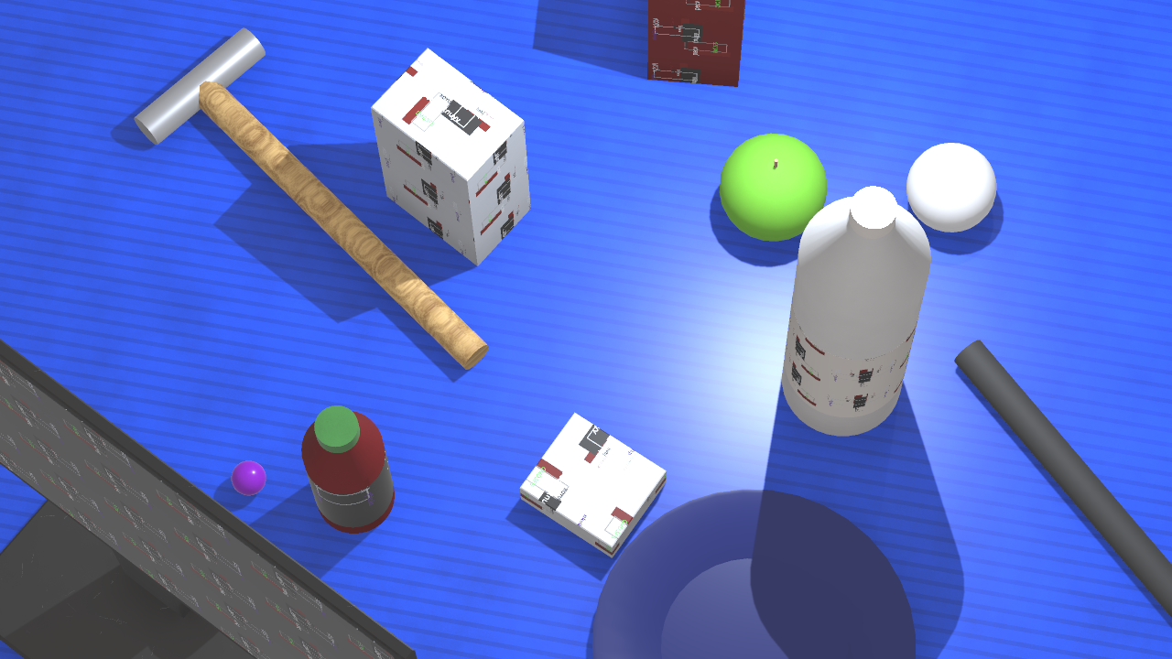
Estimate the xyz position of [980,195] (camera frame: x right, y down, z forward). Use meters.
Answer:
(0.290, -0.099, 2.153)

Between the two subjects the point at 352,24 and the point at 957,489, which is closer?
the point at 957,489

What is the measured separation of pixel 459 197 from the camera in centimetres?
209.7

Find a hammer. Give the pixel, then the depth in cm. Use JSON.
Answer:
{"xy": [302, 187], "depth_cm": 219.7}

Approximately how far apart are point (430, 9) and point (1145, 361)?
61.1 centimetres

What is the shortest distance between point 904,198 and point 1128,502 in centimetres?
28.7

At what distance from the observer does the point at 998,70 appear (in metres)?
2.253

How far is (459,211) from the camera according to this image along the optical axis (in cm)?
212.4

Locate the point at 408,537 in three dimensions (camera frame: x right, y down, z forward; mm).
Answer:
(-128, 151, 2120)

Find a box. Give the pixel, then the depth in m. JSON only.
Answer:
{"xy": [593, 485], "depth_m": 2.105}

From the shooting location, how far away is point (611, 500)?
210.0cm

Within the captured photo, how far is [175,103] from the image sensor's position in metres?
2.223

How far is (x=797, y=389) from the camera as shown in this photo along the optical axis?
6.904ft

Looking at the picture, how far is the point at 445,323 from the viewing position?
215.4cm

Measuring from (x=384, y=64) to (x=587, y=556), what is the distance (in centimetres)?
42.7

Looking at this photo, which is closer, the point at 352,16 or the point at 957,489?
the point at 957,489

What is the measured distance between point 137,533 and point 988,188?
27.53 inches

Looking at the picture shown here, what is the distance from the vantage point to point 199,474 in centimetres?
214.0
